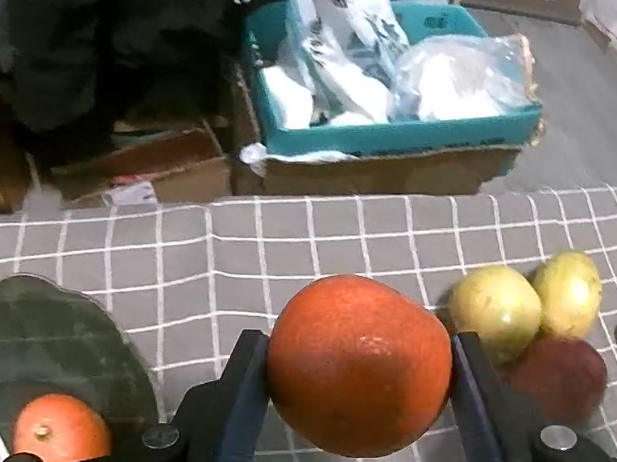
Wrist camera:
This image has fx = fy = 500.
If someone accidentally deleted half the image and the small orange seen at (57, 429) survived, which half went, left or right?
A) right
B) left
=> A) right
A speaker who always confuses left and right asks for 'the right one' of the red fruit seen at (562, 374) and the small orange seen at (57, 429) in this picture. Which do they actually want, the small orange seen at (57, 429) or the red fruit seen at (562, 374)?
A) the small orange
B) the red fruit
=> A) the small orange
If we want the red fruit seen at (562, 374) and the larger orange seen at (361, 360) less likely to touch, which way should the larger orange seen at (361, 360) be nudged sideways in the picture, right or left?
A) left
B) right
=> A) left
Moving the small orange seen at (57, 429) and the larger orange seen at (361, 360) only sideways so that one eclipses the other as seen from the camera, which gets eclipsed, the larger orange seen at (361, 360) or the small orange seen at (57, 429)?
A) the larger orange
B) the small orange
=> B) the small orange
